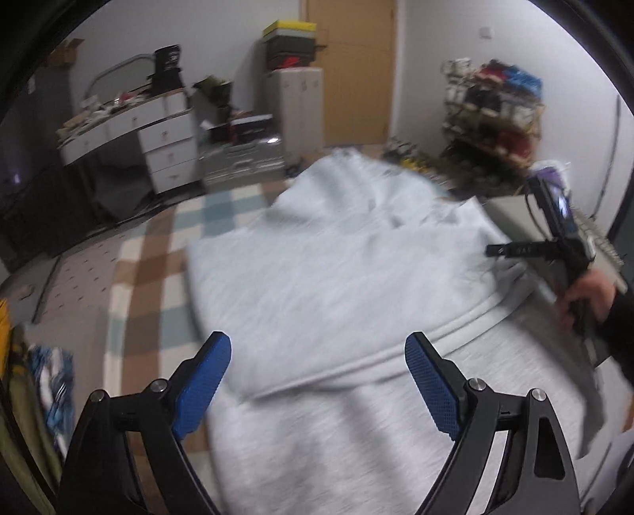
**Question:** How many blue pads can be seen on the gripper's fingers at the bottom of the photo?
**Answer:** There are two blue pads, one on each finger.

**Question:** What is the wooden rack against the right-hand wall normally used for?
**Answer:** It is normally used for storing and organising shoes.

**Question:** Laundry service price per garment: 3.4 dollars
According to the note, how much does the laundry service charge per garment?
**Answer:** The laundry service charges 3.4 dollars per garment.

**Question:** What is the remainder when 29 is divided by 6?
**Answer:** The remainder is 5.

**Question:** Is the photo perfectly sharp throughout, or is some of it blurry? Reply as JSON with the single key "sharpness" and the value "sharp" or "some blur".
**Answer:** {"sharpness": "some blur"}

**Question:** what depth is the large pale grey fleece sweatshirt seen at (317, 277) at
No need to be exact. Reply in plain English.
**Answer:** The camera is 255 mm from the large pale grey fleece sweatshirt seen at (317, 277).

